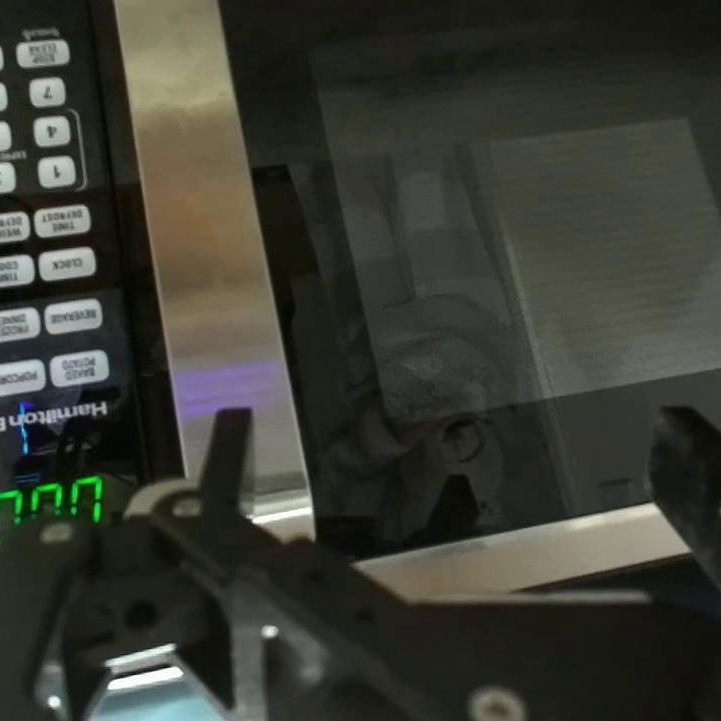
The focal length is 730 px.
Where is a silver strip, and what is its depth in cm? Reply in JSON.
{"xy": [222, 336], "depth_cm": 19.3}
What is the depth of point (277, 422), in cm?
18.9
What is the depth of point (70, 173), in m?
0.240
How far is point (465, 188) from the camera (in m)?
0.254
